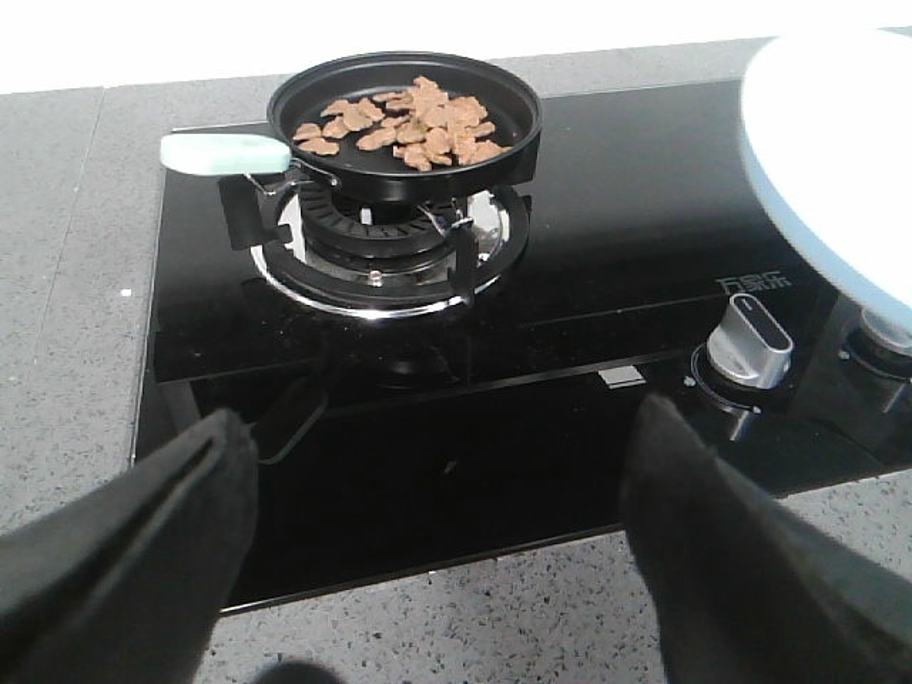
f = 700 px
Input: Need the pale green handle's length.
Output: Approx. 6.2 centimeters.
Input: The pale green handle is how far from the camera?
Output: Approx. 31.4 centimeters.
